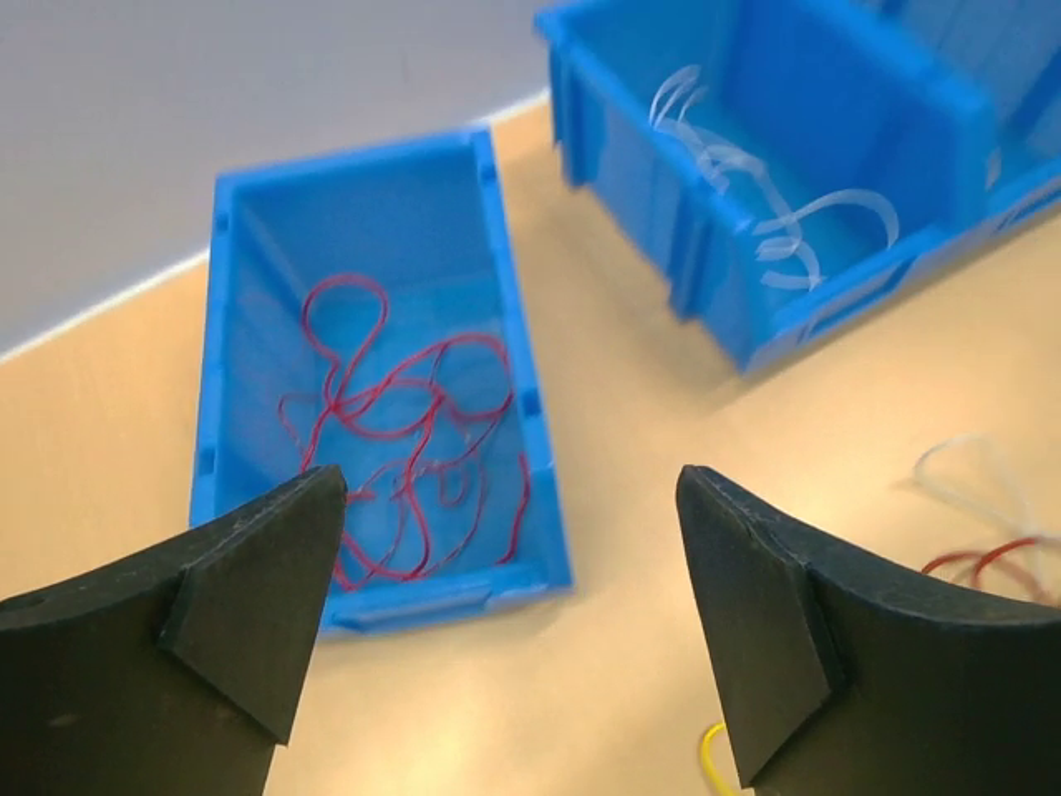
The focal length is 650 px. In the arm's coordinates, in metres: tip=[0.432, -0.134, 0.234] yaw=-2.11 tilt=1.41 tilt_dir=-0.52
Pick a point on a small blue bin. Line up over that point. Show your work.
Small blue bin: pixel (406, 216)
Going straight down, the gripper lands at: (560, 645)
Error right in the picture ≈ -0.081 m
Error up in the picture ≈ 0.227 m
Picture right, in the arm's axes = (cos(yaw), sin(yaw)) = (cos(-2.11), sin(-2.11)) = (-0.513, -0.858)
Picture up, in the arm's axes = (-sin(yaw), cos(yaw)) = (0.858, -0.513)
Move = error right · picture right + error up · picture up = -0.081 · (-0.513, -0.858) + 0.227 · (0.858, -0.513) = (0.236, -0.047) m
New position = tip + move = (0.432, -0.134) + (0.236, -0.047) = (0.668, -0.181) m
Length of the move = √(0.236² + (-0.047)²) = 0.241 m
Lined up to begin with (within 0.02 m)? 0.241 ≥ 0.02, so no
